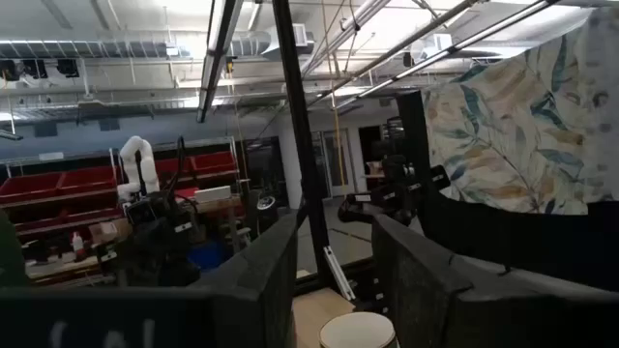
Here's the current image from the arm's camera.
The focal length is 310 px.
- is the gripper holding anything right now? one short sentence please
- it doesn't look like it's holding anything, as its jaws are open.
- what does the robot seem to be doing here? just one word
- reaching
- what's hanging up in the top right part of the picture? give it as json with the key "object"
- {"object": "leaf-patterned cloth"}
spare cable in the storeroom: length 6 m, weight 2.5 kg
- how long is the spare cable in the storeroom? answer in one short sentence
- the spare cable is 6 m long.
- For this image, determine the depth of the spot near [358, 332]. Give it in feet. Answer in JSON.
- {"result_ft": 1.3}
- What is the direct line distance between the spot near [358, 332] and the point at [88, 248] (feet)? Answer in JSON.
- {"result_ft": 8.2}
